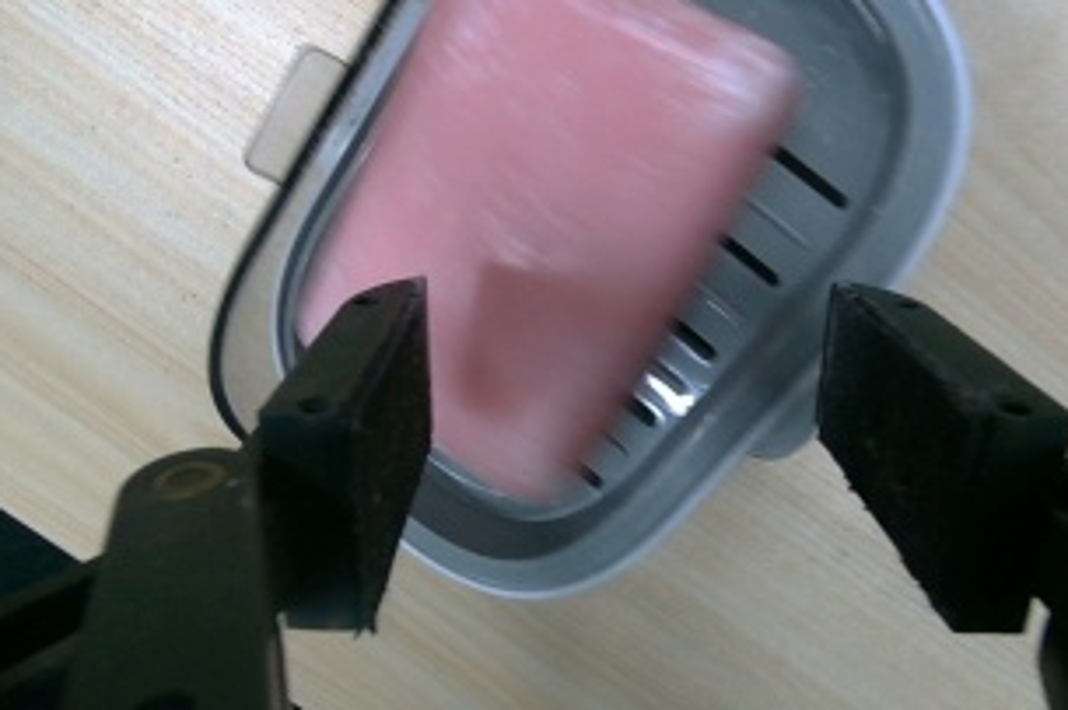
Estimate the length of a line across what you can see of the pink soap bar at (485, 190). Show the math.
Physical span ≈ 6.1 cm
Edges: (374, 135), (691, 293)
Span in pixels = √((691 − 374)² + (293 − 135)²) = 354 px
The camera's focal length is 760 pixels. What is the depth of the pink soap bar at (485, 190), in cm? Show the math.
Depth = focal length × physical span ÷ span in pixels = 760 × 6.1 ÷ 354 = 13.1 cm
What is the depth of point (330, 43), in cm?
16.7
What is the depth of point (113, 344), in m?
0.197
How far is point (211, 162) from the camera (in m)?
0.179
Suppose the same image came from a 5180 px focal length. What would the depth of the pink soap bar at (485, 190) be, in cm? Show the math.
Depth = focal length × physical span ÷ span in pixels = 5180 × 6.1 ÷ 354 = 89.3 cm
